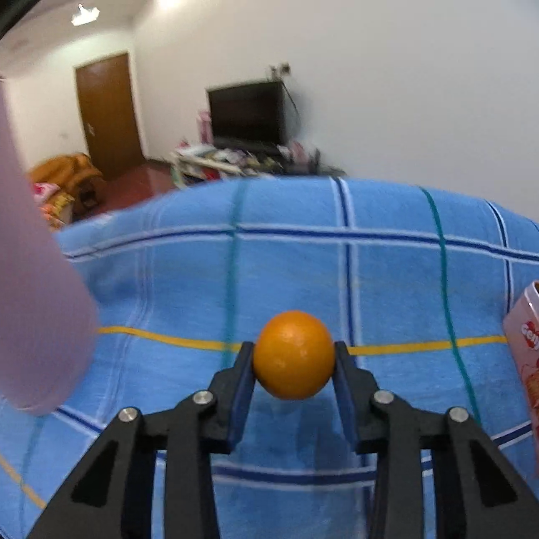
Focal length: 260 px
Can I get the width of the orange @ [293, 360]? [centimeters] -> roughly 3.4cm
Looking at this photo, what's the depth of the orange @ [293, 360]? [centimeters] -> Maybe 9.5cm.
